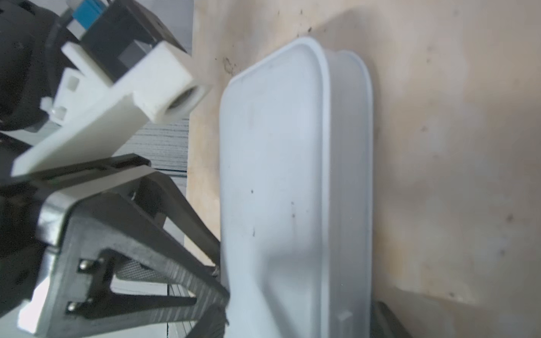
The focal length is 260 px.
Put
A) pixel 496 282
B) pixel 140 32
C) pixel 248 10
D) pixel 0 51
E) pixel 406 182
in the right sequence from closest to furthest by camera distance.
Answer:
1. pixel 496 282
2. pixel 406 182
3. pixel 140 32
4. pixel 0 51
5. pixel 248 10

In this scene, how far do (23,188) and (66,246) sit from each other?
28 mm

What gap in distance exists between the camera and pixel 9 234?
0.376 ft

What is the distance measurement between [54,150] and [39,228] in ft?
0.099

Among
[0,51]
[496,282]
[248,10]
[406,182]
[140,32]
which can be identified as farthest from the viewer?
[248,10]

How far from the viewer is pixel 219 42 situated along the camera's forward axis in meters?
0.233

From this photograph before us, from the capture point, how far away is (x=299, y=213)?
0.285 ft

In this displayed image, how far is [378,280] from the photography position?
9.4 cm

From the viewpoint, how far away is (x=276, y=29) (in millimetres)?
148

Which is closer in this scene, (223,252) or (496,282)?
(496,282)

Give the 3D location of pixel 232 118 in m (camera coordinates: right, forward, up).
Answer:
(-0.019, 0.138, 0.025)

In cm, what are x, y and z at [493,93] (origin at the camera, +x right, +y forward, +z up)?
(5.7, 5.9, 1.8)

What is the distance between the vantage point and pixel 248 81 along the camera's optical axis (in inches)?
4.79

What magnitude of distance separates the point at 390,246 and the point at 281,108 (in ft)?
0.202

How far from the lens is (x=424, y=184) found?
0.253 ft

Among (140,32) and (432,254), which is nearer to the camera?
(432,254)

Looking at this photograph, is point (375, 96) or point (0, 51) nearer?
point (375, 96)

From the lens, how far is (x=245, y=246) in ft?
0.407

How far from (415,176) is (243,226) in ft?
0.258

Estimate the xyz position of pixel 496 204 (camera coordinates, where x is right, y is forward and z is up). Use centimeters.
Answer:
(5.9, 6.0, -0.9)

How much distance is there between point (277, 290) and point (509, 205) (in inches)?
3.05

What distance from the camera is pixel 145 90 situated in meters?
0.118
